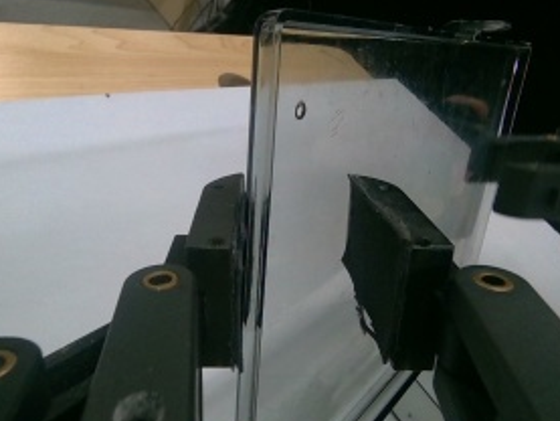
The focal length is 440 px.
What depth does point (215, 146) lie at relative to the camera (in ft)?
0.942

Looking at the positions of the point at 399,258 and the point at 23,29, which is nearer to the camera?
the point at 399,258

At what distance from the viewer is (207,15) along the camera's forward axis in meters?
1.504

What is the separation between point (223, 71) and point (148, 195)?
0.204m

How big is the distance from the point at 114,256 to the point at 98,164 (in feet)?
0.189

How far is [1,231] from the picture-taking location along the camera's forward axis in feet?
0.578

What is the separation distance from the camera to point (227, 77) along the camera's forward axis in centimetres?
39.3

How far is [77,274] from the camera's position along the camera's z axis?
182mm

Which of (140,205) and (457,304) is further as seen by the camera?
(140,205)

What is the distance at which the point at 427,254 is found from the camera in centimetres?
7.6

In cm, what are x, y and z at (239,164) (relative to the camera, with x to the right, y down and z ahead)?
(-2.7, -3.0, 28.8)

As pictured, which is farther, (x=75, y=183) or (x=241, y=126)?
(x=241, y=126)

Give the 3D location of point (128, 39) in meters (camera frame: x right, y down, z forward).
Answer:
(-0.126, -0.142, 0.355)

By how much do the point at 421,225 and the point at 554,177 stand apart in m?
0.132

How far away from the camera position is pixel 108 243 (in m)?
0.199

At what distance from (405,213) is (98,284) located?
0.144 m

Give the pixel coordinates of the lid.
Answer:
(370, 116)

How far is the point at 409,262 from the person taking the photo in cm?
7.7
